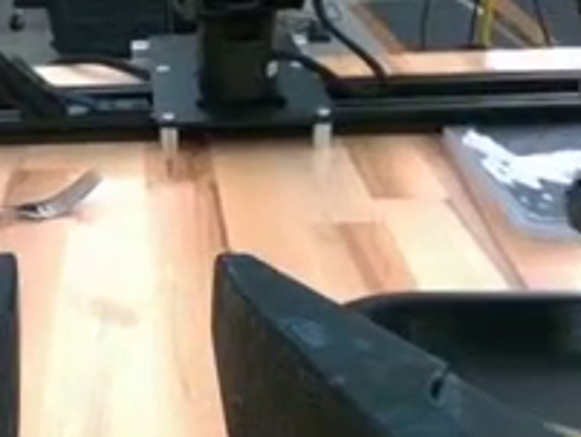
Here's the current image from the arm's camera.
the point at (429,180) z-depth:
644 mm
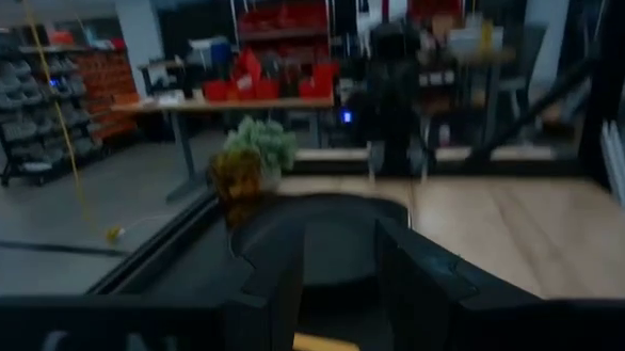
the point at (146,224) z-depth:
2453 mm
